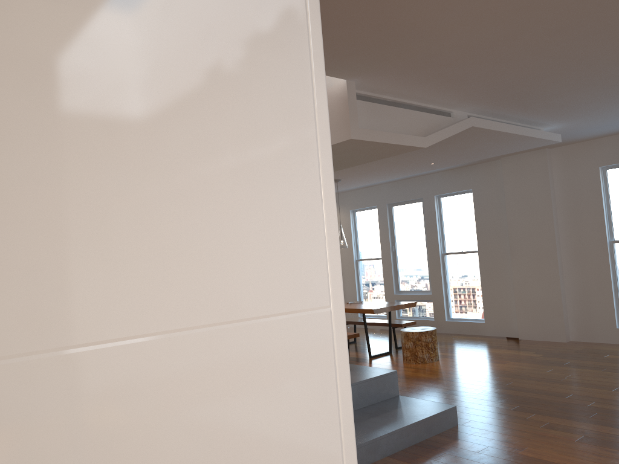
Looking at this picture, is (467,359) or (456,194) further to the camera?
(456,194)

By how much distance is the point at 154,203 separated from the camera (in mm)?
694

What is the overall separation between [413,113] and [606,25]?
164 centimetres

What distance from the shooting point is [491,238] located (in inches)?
328

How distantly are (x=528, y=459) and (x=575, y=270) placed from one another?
4567 millimetres

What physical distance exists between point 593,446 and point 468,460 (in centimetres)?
87

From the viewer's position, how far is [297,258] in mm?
837

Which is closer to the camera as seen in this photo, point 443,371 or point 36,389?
point 36,389

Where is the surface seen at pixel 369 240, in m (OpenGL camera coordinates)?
(1.17, -0.17, -10.46)

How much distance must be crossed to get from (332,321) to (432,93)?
394cm

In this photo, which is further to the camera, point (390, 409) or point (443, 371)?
point (443, 371)

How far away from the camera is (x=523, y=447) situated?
3.69 meters

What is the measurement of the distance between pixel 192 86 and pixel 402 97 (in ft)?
13.1

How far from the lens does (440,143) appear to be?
5.67 m

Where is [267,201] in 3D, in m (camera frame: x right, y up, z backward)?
(-0.06, 0.05, -0.81)

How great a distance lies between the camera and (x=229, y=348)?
746mm

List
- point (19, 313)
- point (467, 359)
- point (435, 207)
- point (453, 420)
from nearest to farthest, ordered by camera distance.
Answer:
point (19, 313) < point (453, 420) < point (467, 359) < point (435, 207)

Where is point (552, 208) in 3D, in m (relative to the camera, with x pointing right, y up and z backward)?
(3.39, 0.32, -7.46)

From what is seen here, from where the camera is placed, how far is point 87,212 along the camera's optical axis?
25.1 inches

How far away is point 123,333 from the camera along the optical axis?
65 centimetres

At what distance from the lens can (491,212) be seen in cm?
831

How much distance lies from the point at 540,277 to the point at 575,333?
2.89ft

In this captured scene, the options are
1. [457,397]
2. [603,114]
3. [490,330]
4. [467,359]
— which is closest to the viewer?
[457,397]
